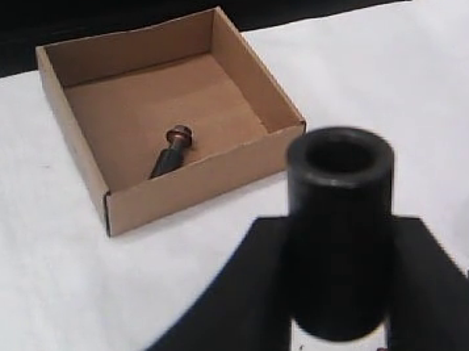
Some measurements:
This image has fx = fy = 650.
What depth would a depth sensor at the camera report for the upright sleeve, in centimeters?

9.9 cm

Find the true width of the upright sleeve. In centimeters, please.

1.7 cm

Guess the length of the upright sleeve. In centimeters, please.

3.7 cm

